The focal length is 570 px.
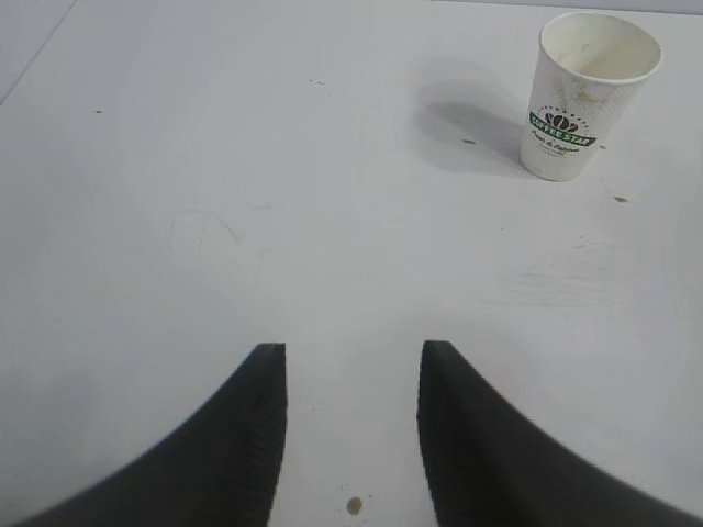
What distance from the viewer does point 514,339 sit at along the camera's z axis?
15.66 inches

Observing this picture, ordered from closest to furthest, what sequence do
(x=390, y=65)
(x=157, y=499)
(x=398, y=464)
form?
(x=157, y=499) → (x=398, y=464) → (x=390, y=65)

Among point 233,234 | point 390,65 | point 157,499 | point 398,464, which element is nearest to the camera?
point 157,499

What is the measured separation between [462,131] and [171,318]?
29.8 cm

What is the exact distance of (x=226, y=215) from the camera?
0.455 m

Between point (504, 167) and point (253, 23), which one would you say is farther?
point (253, 23)

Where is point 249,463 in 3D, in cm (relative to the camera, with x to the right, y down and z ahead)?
(-1.7, 3.3, 8.7)

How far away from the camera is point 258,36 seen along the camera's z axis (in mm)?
589

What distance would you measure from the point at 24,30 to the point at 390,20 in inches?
14.44

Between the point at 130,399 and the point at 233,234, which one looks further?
the point at 233,234

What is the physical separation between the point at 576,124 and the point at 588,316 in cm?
13.9

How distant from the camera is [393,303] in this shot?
0.412m

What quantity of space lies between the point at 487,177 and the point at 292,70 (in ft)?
0.726

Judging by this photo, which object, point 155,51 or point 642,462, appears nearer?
point 642,462

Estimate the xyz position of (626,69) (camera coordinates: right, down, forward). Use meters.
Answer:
(0.195, -0.131, 0.416)

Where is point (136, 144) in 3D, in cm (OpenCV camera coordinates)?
(-19.4, -9.2, 49.8)

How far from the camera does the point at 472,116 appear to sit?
20.75 inches

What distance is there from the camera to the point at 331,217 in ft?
1.496

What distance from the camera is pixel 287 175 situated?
48.1 cm

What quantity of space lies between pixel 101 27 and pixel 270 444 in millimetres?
608

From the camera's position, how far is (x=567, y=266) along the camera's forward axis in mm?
434

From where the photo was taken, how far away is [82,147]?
1.623ft

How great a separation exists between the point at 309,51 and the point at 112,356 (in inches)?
13.91
